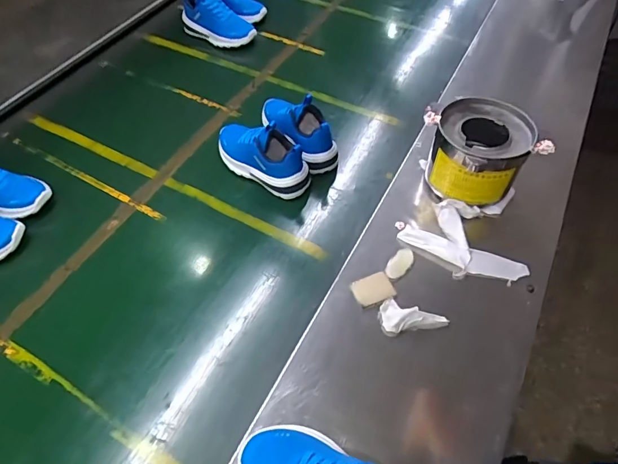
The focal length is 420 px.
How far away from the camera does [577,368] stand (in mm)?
1192

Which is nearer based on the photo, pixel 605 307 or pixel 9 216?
pixel 9 216

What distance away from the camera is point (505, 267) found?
612mm

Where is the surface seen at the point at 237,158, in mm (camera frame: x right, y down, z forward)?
(-126, -128, 744)

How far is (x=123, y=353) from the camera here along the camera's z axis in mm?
573

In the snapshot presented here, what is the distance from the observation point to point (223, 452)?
1.664 feet

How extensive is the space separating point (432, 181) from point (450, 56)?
1.601ft

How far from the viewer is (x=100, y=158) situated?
30.75 inches

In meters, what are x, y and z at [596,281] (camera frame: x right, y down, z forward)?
(0.966, 0.168, 1.429)

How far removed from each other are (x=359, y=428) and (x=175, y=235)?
404 mm

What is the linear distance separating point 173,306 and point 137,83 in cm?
56.1

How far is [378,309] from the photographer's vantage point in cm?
57.7

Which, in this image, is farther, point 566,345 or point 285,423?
point 566,345

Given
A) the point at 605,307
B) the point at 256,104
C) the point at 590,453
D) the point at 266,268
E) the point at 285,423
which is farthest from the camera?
the point at 605,307

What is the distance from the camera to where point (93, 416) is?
1.732 ft

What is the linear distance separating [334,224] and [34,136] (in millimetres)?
600

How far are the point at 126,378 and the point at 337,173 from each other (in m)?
0.469

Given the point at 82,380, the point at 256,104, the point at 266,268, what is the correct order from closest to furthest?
1. the point at 82,380
2. the point at 266,268
3. the point at 256,104

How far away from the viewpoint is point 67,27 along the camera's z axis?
1.022m

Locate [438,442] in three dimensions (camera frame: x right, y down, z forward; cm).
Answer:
(15.0, 24.3, 49.2)

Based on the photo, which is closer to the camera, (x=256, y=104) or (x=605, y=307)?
(x=256, y=104)

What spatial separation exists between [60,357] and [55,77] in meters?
0.648

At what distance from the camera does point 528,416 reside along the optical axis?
1.125 metres
